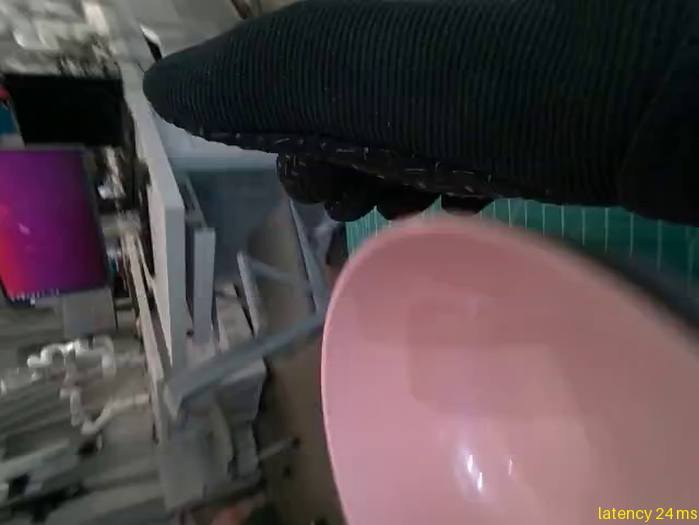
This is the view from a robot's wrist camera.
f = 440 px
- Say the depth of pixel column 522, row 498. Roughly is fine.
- around 17cm
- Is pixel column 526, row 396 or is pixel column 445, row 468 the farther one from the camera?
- pixel column 445, row 468
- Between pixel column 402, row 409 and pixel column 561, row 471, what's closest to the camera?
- pixel column 561, row 471
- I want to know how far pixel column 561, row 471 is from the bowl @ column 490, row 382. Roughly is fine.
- around 4cm
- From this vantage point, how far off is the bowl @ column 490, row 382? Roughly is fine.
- around 16cm
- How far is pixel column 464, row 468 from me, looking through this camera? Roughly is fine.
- around 18cm
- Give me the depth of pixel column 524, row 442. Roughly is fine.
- around 17cm
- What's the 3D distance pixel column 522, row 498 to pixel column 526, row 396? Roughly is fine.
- around 4cm
